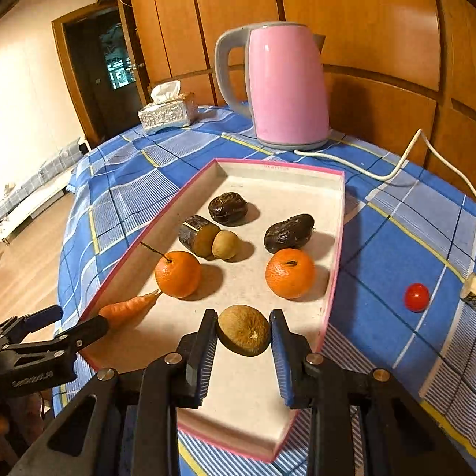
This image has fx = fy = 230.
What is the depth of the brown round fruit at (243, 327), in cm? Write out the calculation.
Actual span ≈ 2.4 cm
Edge pixels: (243, 355), (244, 305)
Apparent span = √((244 − 243)² + (355 − 305)²) = 50 px
Depth = focal length × actual span ÷ apparent span = 230 × 2.4 ÷ 50 = 11.0 cm
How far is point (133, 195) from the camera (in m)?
0.344
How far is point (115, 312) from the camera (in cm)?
17.2
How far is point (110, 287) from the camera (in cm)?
18.8
